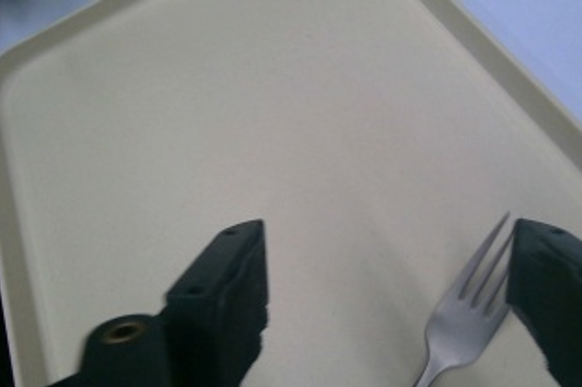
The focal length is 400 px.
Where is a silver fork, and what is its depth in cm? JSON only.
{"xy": [471, 312], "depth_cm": 16.6}
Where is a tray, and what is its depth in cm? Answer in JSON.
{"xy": [341, 119], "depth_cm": 21.0}
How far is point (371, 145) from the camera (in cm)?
20.1
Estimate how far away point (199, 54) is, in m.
0.24
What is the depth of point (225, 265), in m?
0.08
